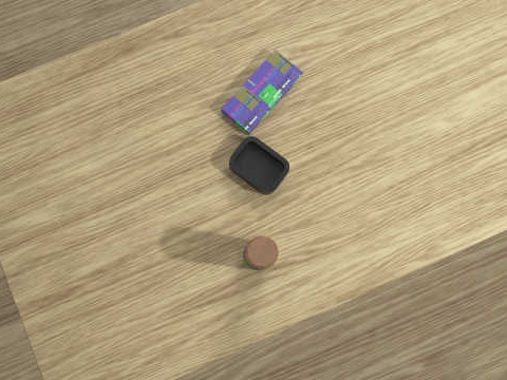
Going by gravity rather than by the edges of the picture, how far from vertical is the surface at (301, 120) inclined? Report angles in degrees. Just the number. 90
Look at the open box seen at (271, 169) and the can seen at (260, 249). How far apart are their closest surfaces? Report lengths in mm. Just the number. 88
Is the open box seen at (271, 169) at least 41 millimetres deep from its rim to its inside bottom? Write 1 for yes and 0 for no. 0
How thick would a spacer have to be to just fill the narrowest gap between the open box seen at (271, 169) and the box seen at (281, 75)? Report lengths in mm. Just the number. 10
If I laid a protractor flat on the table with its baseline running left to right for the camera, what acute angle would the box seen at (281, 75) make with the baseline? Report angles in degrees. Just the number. 49
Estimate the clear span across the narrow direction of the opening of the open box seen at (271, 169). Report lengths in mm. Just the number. 56
